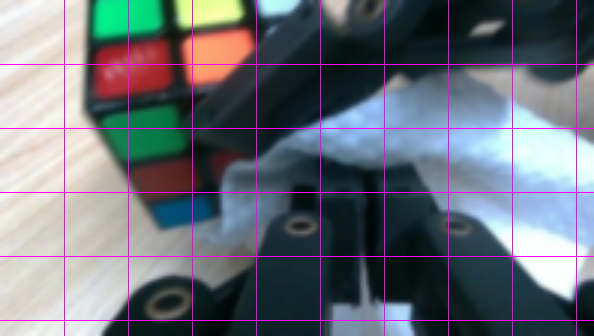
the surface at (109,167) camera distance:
19 cm
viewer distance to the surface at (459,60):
6 cm
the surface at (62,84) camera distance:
22 cm
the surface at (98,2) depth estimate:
9 cm
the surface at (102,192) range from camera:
18 cm
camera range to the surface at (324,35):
6 cm
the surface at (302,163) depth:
10 cm
